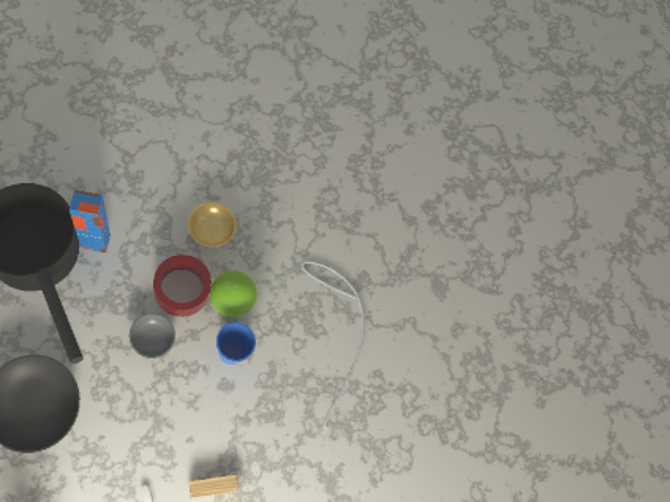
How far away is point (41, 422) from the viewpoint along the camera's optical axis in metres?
1.113

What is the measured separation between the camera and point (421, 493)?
48.34 inches

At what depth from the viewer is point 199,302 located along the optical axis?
1.200 metres

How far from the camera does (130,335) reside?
117.7 centimetres

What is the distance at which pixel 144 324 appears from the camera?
1204 mm

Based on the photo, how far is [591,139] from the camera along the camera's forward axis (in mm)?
1552

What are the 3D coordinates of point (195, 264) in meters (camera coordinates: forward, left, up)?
(1.221, 0.245, -0.024)

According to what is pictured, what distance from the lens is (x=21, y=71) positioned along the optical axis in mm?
1321

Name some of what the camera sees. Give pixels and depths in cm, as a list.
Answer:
- pot (29, 245): 120.6 cm

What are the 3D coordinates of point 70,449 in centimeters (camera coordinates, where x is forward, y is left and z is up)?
(111.4, 43.4, -32.8)

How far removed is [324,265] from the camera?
1321 mm
